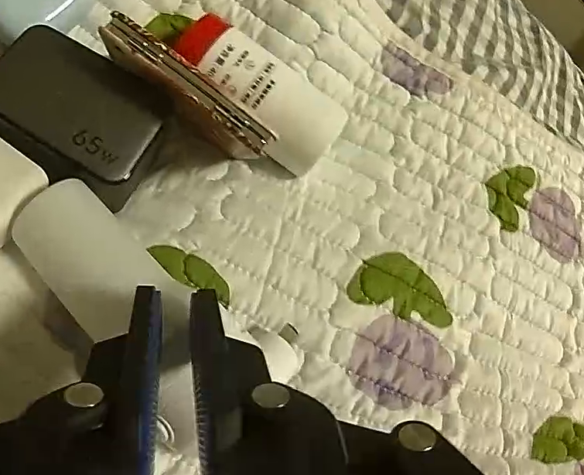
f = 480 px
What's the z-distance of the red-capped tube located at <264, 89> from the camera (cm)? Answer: The camera is 18.2 cm from the red-capped tube located at <264, 89>.
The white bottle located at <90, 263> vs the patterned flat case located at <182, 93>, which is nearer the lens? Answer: The white bottle is closer to the camera.
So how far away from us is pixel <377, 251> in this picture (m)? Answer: Depth: 0.199 m.
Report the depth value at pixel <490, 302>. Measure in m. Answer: Approximately 0.207 m.
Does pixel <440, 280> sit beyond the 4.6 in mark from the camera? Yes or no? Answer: Yes
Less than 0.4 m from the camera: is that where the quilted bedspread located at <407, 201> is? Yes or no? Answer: Yes
